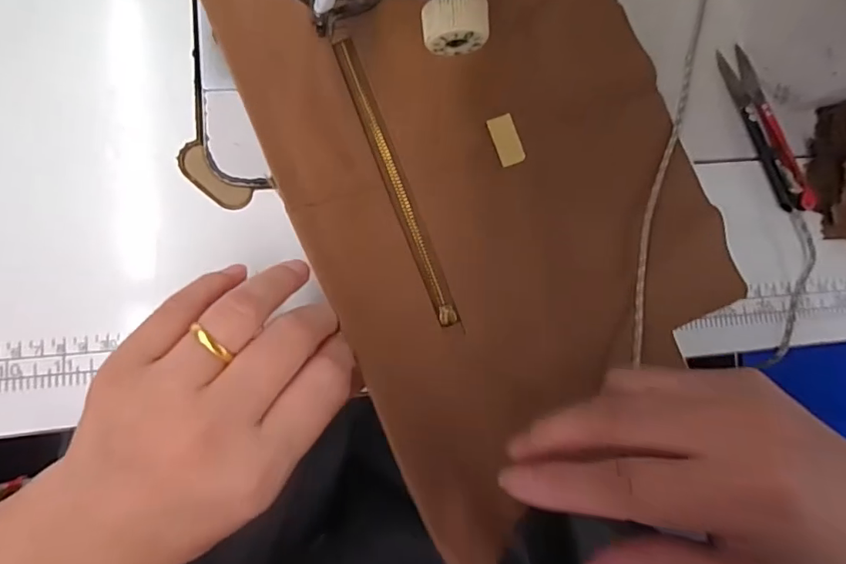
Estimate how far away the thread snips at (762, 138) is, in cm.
29.4
